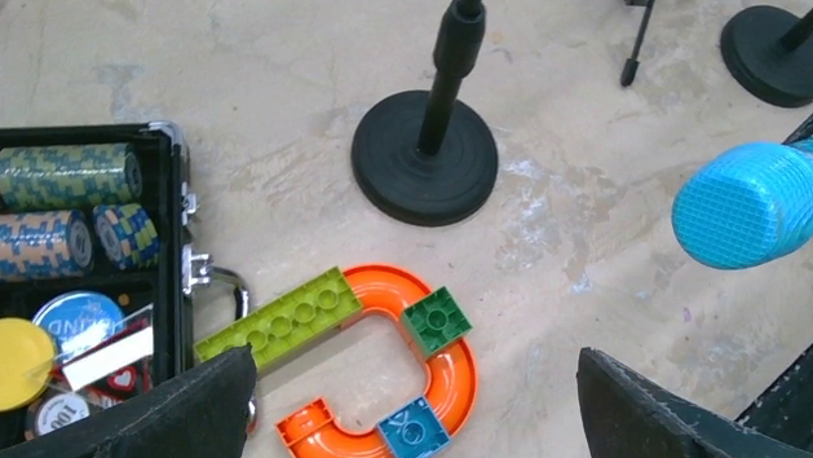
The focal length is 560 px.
Prompt: How far away from the viewer does the orange toy track at x=451, y=386 sit? Answer in a sentence.
Response: It's about 0.35 metres away.

Prompt: Please say whether the orange toy track at x=451, y=386 lies to the right of the robot's hand.
Response: yes

